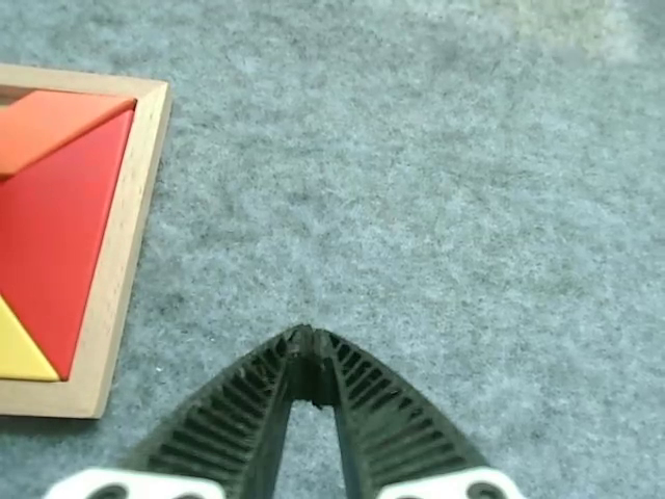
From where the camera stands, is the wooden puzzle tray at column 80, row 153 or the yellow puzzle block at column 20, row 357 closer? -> the yellow puzzle block
